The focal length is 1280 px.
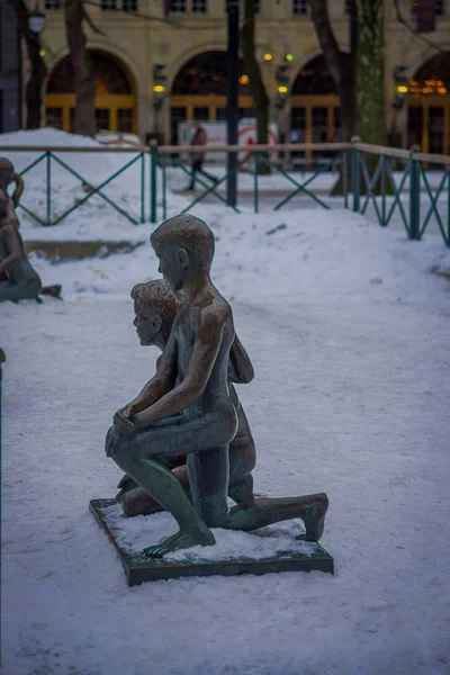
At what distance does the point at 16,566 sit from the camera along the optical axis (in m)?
4.90

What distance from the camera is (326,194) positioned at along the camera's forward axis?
2434 centimetres

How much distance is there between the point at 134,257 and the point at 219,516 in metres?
9.62

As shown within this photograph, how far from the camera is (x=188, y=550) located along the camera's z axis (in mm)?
4848

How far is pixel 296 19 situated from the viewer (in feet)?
138

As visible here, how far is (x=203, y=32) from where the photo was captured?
137 ft

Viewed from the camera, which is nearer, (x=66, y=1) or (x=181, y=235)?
(x=181, y=235)

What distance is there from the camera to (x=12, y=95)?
40.8 metres

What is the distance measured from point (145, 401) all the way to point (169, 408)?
20cm

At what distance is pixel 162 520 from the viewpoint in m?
5.23

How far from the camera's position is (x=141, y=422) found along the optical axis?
15.4 feet

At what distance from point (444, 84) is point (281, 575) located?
131 feet

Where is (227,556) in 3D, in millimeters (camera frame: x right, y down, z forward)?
(11, 829, 4859)

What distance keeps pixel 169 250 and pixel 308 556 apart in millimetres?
1293

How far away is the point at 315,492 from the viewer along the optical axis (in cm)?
595

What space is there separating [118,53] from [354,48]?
801 inches

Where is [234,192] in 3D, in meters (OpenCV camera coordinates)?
(0.14, -2.06, 18.30)

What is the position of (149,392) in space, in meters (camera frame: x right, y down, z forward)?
(-0.29, 0.21, 4.84)

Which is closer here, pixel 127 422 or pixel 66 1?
pixel 127 422

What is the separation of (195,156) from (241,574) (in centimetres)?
2083

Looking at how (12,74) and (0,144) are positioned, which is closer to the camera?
(0,144)

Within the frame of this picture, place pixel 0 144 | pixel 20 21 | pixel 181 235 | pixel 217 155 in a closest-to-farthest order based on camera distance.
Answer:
pixel 181 235 < pixel 0 144 < pixel 20 21 < pixel 217 155

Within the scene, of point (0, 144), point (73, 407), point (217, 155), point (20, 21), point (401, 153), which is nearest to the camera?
point (73, 407)
